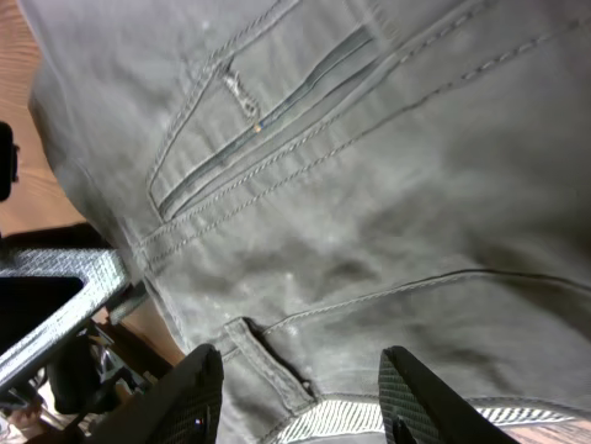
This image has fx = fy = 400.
Q1. Which way must you shift to be aligned with the denim located at <374, 174>: left or right?
A) left
B) right
A1. B

Q2. Distance of the denim located at <374, 174> from the lens?
A) 208 mm
B) 123 mm
A2. B

